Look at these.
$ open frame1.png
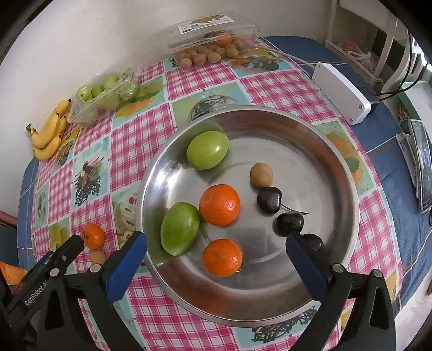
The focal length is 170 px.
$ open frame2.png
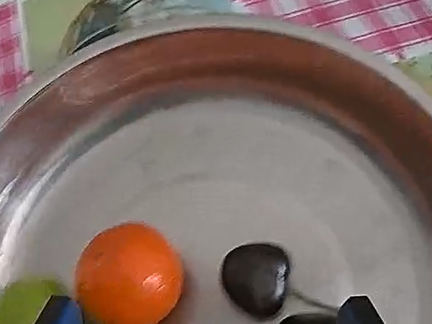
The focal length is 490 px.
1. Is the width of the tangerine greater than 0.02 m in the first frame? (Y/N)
Y
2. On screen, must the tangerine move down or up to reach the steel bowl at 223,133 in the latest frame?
up
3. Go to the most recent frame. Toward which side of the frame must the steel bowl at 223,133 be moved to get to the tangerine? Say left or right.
left
